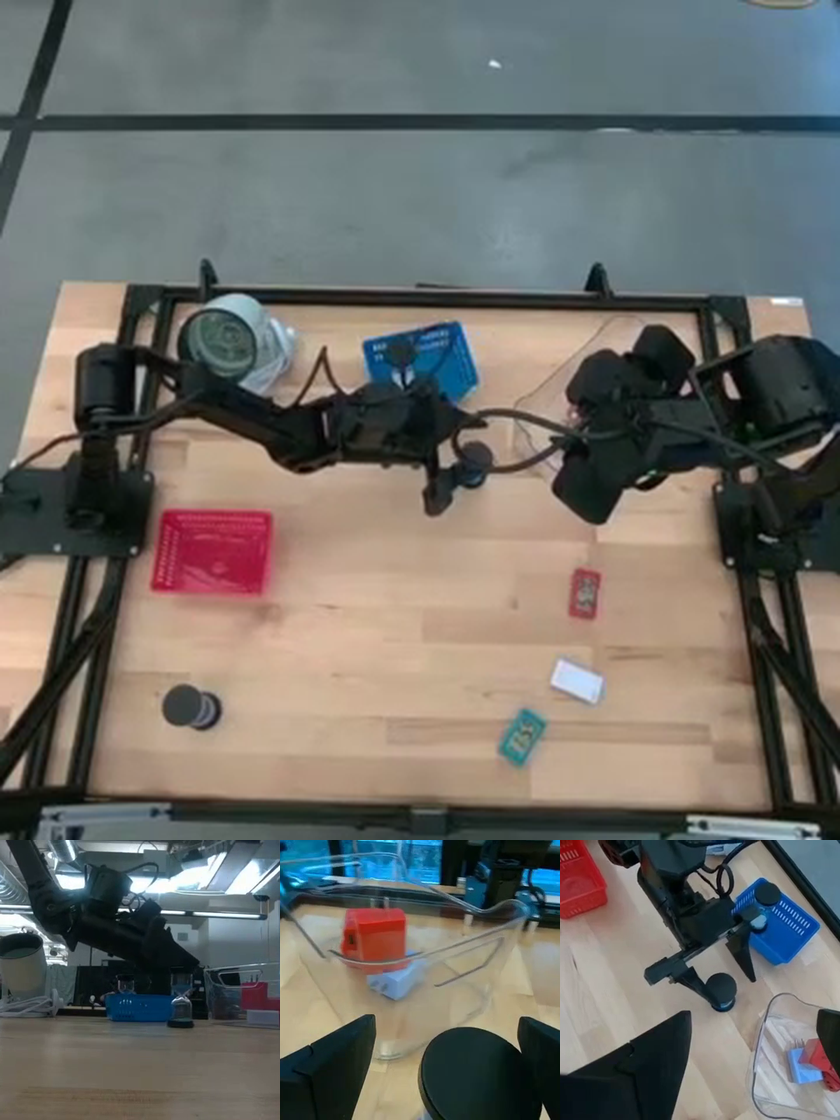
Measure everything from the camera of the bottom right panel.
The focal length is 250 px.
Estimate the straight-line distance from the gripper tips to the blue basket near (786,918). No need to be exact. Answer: 45 centimeters
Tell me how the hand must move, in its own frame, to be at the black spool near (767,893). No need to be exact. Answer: right by 4 centimeters, then up by 4 centimeters, then forward by 36 centimeters
